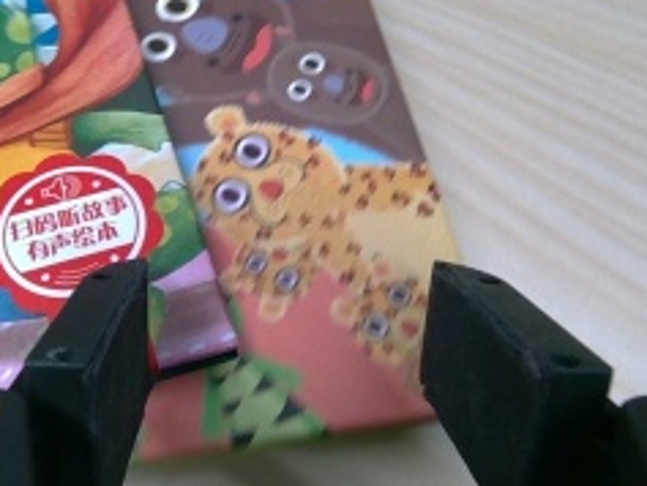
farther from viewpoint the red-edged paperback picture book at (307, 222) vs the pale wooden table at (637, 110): The pale wooden table.
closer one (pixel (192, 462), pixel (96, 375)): Pixel (96, 375).
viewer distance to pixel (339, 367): 0.117 m.
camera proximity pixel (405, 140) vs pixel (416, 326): Pixel (416, 326).
